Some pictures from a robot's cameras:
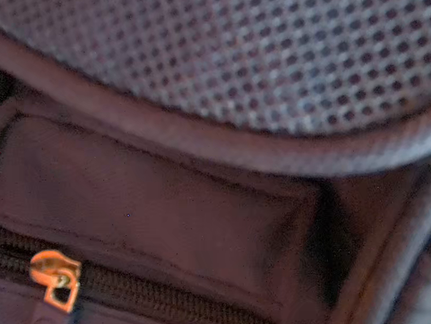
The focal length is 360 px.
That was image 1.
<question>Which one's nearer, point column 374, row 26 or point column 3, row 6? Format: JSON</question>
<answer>{"estimate": "point column 374, row 26"}</answer>
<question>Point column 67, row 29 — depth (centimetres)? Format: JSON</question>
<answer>{"estimate_cm": 7.2}</answer>
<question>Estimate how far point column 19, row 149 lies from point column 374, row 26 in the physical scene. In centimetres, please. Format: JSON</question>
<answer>{"estimate_cm": 9.7}</answer>
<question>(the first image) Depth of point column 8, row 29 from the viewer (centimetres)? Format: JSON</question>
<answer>{"estimate_cm": 7.8}</answer>
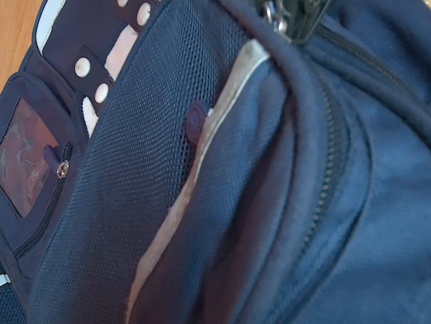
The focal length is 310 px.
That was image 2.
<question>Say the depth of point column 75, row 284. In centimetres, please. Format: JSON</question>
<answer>{"estimate_cm": 16.5}</answer>
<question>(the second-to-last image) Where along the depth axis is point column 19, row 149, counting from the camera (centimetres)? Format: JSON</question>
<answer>{"estimate_cm": 11.2}</answer>
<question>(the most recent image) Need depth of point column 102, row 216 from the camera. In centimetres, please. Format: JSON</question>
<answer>{"estimate_cm": 15.6}</answer>
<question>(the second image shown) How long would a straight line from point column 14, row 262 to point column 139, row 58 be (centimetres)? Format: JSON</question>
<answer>{"estimate_cm": 26.0}</answer>
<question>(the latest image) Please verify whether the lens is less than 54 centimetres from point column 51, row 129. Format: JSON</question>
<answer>{"estimate": true}</answer>
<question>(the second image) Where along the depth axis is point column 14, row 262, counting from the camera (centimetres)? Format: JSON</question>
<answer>{"estimate_cm": 29.6}</answer>
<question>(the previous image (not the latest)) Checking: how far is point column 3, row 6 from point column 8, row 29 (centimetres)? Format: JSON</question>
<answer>{"estimate_cm": 0.4}</answer>
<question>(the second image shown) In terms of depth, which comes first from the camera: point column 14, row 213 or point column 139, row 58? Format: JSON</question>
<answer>{"estimate": "point column 139, row 58"}</answer>
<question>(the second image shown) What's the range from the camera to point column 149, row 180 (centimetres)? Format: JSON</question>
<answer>{"estimate_cm": 14.0}</answer>
